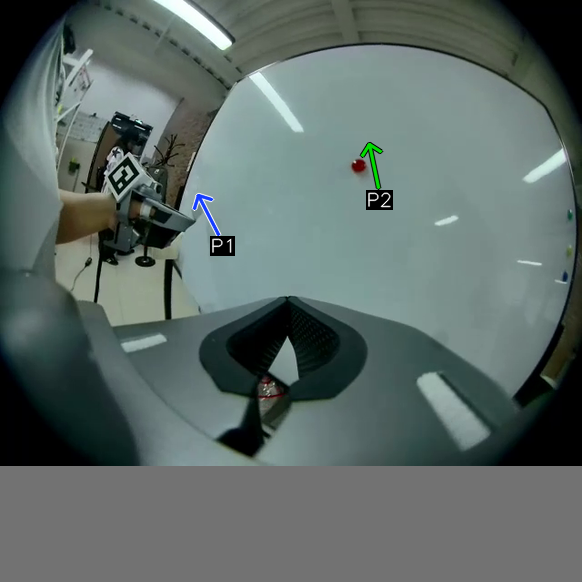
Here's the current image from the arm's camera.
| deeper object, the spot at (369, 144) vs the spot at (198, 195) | the spot at (198, 195) |
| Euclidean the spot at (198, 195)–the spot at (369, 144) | 40.9 cm |
